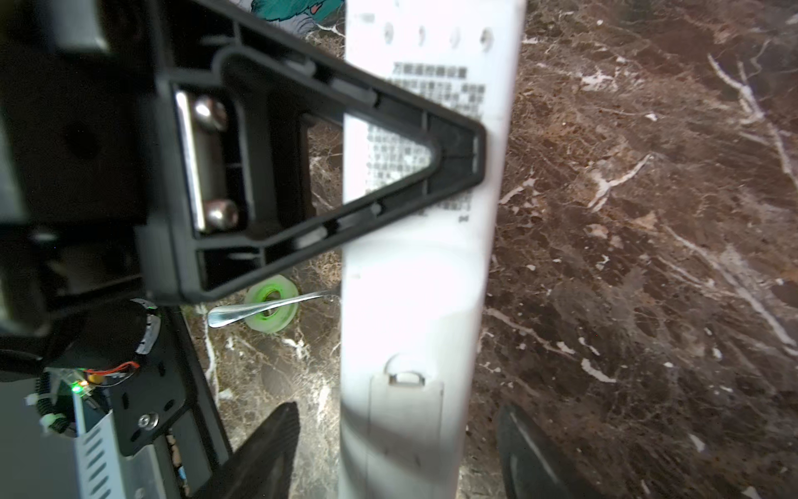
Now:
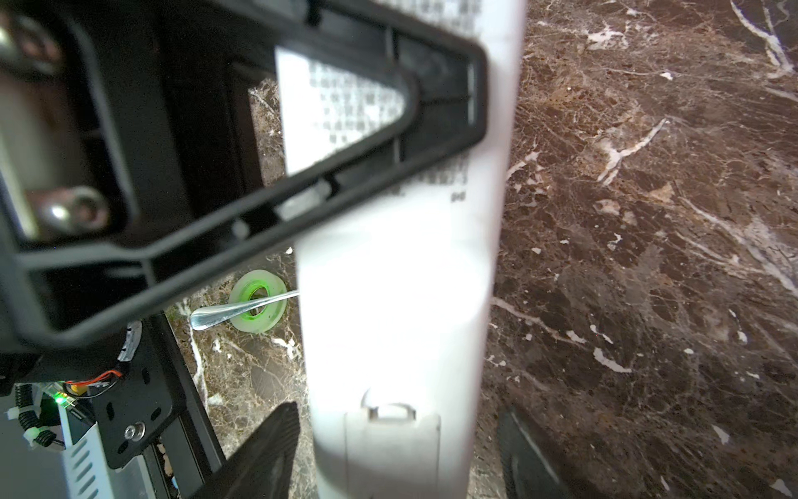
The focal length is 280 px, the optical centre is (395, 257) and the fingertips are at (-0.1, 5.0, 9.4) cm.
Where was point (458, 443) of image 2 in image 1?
[456, 407]
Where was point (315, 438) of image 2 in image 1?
[343, 399]
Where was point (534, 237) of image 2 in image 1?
[529, 255]
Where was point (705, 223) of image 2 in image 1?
[684, 249]
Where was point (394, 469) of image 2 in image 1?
[406, 426]
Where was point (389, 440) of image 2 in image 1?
[403, 401]
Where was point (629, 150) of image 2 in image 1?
[617, 180]
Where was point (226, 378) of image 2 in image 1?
[237, 374]
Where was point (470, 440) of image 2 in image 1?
[465, 409]
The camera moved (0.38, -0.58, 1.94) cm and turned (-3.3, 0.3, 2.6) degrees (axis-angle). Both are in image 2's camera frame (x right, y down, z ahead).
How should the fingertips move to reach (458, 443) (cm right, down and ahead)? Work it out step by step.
In image 1: (456, 407)
Lens distortion: small
With the camera's turn undone = (456, 407) rotated by (3.3, -0.3, -2.6) degrees = (459, 384)
Disparity in y = 384 − 443 = -59 px
Pixels from centre = 384 − 257 = 127 px
Depth = (focal length × move down − pixels from centre × move ahead) ÷ disparity = (280 × (-0.58) − 127 × 1.94) ÷ (-59) = (-162.4 − 246.38) ÷ (-59) = -408.78 ÷ (-59) = 6.9 cm
Right of the camera ≈ 1.6 cm
Down from the camera ≈ 4.3 cm
From the fingertips = (right, down, depth) − fingertips = (1.6, 4.3, 6.9) − (-0.1, 5.0, 9.4) = (1.7, -0.7, -2.5) cm
Between the fingers? maybe
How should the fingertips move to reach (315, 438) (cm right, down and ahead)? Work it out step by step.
In image 1: (343, 399)
Lens distortion: small
With the camera's turn undone = (343, 399) rotated by (3.3, -0.3, -2.6) degrees = (349, 382)
Disparity in y = 382 − 438 = -56 px
Pixels from centre = 382 − 257 = 125 px
Depth = (focal length × move down − pixels from centre × move ahead) ÷ disparity = (280 × (-0.58) − 125 × 1.94) ÷ (-56) = (-162.4 − 242.5) ÷ (-56) = -404.9 ÷ (-56) = 7.2 cm
Right of the camera ≈ -2.1 cm
Down from the camera ≈ 4.4 cm
From the fingertips = (right, down, depth) − fingertips = (-2.1, 4.4, 7.2) − (-0.1, 5.0, 9.4) = (-2.0, -0.6, -2.2) cm
Between the fingers? maybe
